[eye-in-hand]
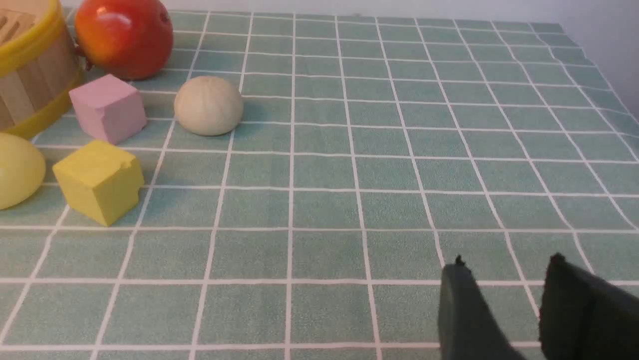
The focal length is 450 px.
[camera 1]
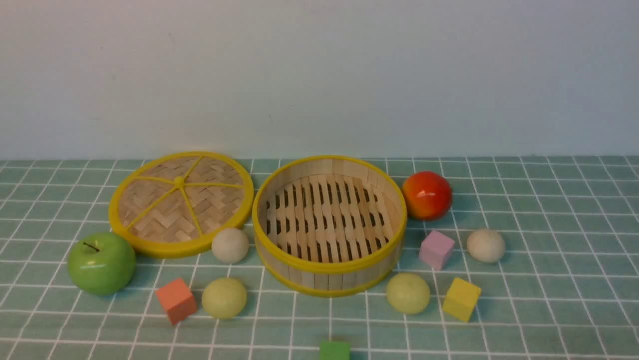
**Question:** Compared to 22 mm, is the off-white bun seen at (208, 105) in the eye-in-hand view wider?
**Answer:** Yes.

